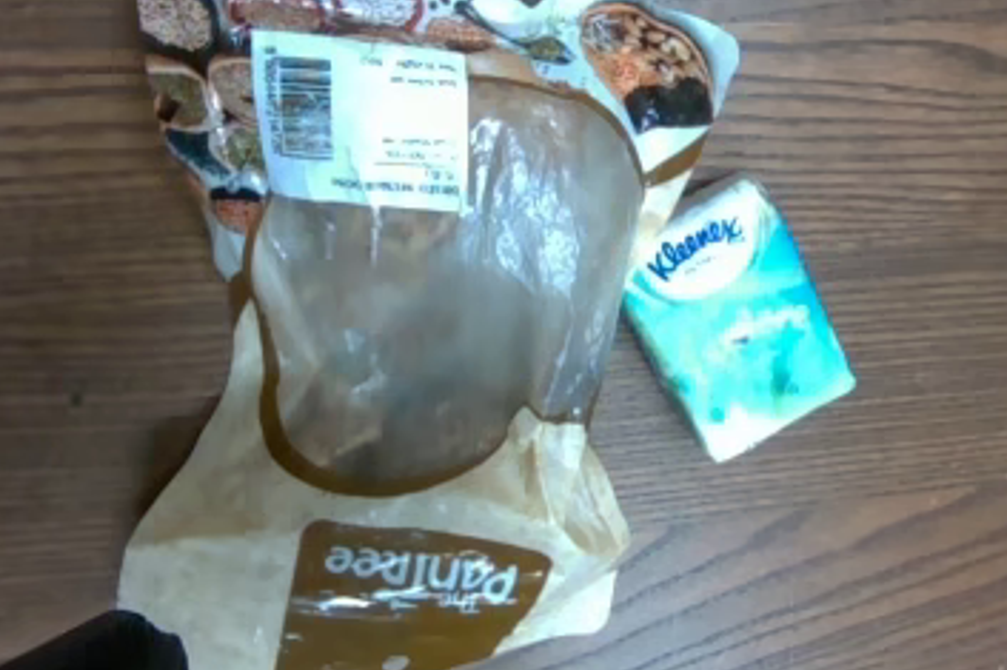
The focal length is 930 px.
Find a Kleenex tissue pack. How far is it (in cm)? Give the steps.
Pixel: (720, 300)
Opposite edges: (679, 212), (786, 426)
Apparent span = √((786 − 679)² + (426 − 212)²) = 239 px
Real span ≈ 7.4 cm
Distance from the camera = focal length × real span / apparent span = 930 × 7.4 / 239 = 28.8 cm
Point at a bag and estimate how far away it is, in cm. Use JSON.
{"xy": [435, 138], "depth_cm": 22.2}
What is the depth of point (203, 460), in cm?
27.2
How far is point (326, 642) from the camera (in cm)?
26.6
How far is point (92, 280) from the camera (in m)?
0.261
